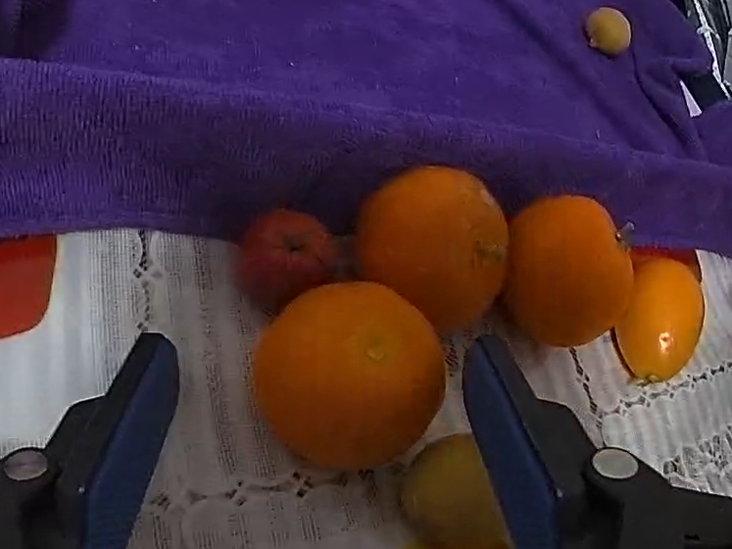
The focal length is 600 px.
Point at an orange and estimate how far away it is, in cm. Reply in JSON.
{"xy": [351, 372], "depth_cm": 11.0}
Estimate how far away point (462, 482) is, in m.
0.112
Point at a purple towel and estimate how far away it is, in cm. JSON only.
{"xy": [29, 80], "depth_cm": 10.8}
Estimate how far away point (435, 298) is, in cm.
13.4
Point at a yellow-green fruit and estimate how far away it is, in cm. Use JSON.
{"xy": [449, 500], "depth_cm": 11.0}
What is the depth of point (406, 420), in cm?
11.3
